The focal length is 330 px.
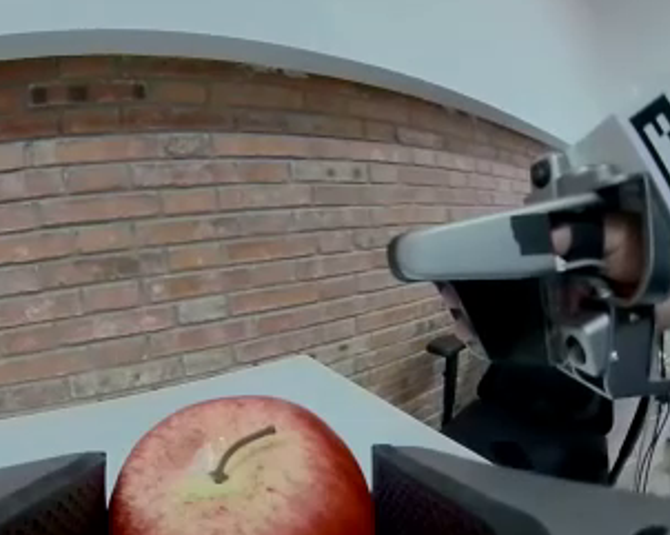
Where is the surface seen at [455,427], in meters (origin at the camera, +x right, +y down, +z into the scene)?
(0.400, 0.490, 1.005)

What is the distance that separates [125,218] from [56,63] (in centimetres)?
33.9

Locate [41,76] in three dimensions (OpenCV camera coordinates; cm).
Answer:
(-51.0, -37.9, 42.6)

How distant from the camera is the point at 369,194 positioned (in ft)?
3.033

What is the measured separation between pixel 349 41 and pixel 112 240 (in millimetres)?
654

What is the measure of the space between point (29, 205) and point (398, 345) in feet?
3.362

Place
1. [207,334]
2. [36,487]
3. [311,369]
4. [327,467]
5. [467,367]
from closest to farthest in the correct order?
[36,487]
[327,467]
[207,334]
[311,369]
[467,367]

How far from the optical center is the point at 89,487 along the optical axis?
65 millimetres

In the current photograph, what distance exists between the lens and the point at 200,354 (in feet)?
2.163

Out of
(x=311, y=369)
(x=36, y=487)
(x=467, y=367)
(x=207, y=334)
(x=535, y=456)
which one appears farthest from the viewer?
(x=467, y=367)

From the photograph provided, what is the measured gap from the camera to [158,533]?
0.062 metres

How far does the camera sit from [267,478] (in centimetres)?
7.9

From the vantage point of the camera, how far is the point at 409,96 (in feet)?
3.297

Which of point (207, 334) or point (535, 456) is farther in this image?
point (535, 456)

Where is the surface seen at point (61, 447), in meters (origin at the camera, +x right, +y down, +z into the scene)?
(-0.434, 0.295, 0.378)

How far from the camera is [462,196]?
1.201 m

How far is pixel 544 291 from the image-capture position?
0.179 metres

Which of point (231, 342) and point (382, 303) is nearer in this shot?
point (231, 342)

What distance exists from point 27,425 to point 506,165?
178.7 cm

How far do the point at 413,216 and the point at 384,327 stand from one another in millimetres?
343

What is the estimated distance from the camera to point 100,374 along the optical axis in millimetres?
529

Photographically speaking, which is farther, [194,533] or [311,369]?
[311,369]

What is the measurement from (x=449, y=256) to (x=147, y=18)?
59.6 centimetres
